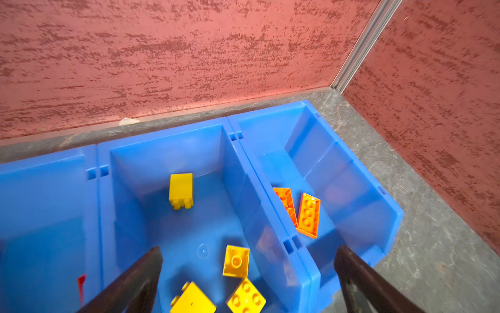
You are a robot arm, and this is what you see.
Q1. Which object, the yellow brick at (237, 260) or the oblong orange lego at (310, 202), has more distance to the camera?
A1. oblong orange lego

Q2. Compared to 0.8 inches, is the yellow lego at (181, 180) wider?
A2. yes

Q3. How far is the yellow lego at (181, 180) from me, looking through this camera, in inches? No need to be exact.
A3. 11

